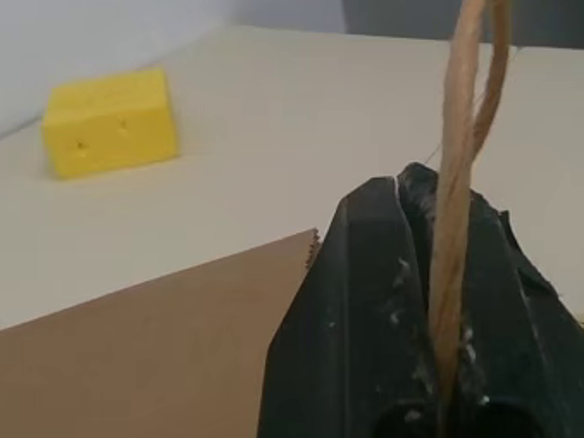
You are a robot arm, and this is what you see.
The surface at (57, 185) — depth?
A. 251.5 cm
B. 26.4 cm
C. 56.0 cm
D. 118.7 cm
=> C
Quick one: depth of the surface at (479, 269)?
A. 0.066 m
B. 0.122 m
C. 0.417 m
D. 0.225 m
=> A
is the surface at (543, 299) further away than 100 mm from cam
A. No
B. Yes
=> A
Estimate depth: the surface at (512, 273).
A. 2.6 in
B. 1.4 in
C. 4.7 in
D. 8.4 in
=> A
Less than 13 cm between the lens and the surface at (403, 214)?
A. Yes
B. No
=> A
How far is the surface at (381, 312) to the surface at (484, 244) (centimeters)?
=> 1.4 cm
